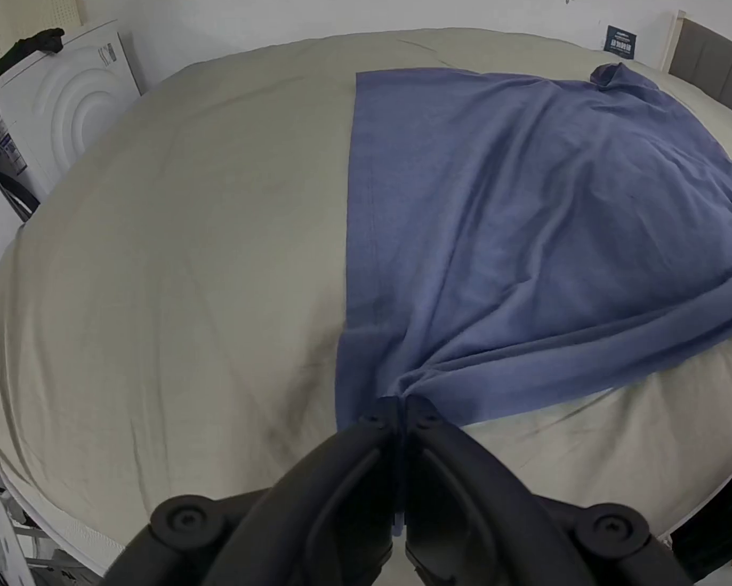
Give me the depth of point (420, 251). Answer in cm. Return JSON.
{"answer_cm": 19.2}
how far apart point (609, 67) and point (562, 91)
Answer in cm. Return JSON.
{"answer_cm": 16.4}
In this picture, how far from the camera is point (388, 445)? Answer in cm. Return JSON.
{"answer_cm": 8.6}
